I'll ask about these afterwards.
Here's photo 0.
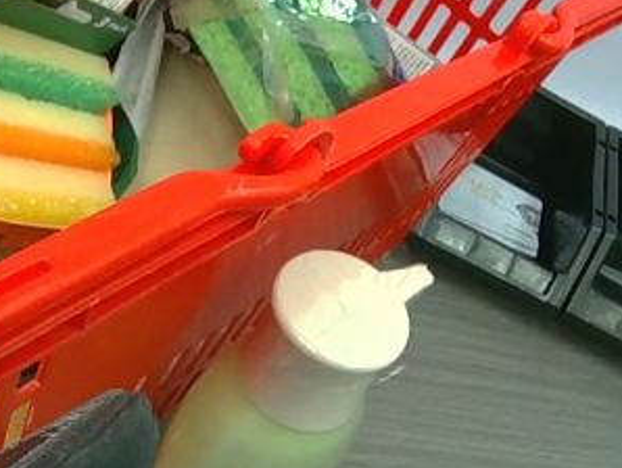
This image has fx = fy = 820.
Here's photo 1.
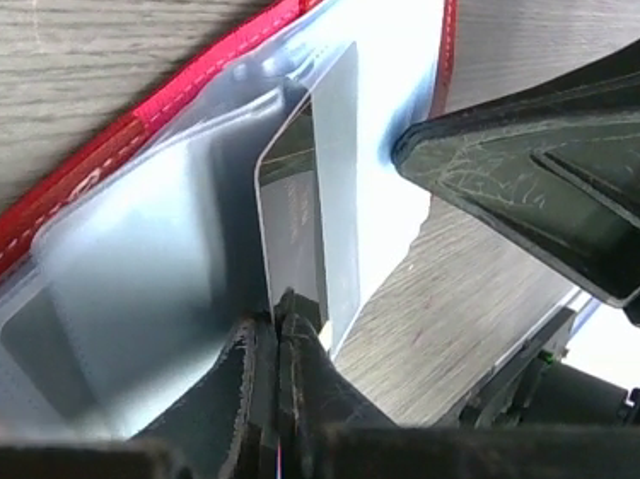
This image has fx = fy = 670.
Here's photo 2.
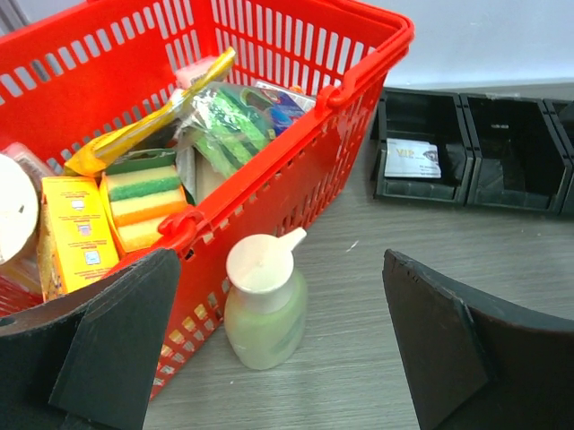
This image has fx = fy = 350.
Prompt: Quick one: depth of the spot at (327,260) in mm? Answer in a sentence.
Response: The distance from the camera to the spot at (327,260) comes out to 451mm.

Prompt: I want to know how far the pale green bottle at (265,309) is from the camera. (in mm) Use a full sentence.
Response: The distance from the camera to the pale green bottle at (265,309) is 263mm.

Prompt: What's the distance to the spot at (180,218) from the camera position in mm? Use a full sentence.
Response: Relative to the camera, the spot at (180,218) sits at a depth of 191mm.

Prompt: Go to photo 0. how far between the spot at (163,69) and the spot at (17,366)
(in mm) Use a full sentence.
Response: The 3D distance between the spot at (163,69) and the spot at (17,366) comes to 219mm.

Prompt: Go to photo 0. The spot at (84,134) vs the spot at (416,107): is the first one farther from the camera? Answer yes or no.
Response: yes

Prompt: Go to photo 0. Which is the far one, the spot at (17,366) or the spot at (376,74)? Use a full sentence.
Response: Ranking the spot at (17,366) and the spot at (376,74) by depth, the farther comes out as the spot at (376,74).

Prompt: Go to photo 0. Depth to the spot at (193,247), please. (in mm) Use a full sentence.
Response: Seen from the camera, the spot at (193,247) lies at a depth of 188mm.

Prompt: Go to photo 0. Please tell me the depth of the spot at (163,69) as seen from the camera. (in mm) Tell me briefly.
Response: The camera depth at the spot at (163,69) is 364mm.

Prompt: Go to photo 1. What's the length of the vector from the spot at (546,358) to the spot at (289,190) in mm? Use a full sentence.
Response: The distance of the spot at (546,358) from the spot at (289,190) is about 362mm.

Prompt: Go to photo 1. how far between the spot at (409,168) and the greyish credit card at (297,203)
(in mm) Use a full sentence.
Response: The vector from the spot at (409,168) to the greyish credit card at (297,203) has a length of 47mm.

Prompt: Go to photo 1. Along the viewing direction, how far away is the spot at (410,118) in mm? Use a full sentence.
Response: The range from the camera to the spot at (410,118) is 191mm.

